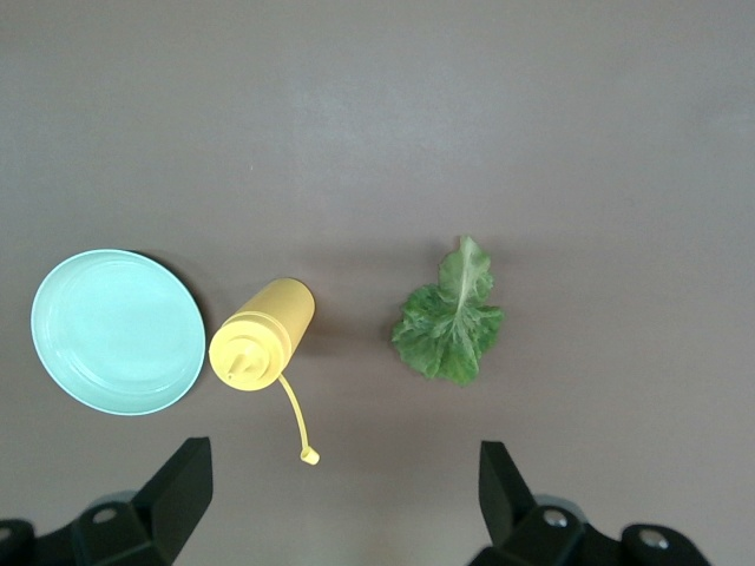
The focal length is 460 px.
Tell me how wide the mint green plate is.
0.201 metres
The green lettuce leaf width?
0.138 metres
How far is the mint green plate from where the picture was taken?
0.535 metres
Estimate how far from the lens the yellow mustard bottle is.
0.361 metres
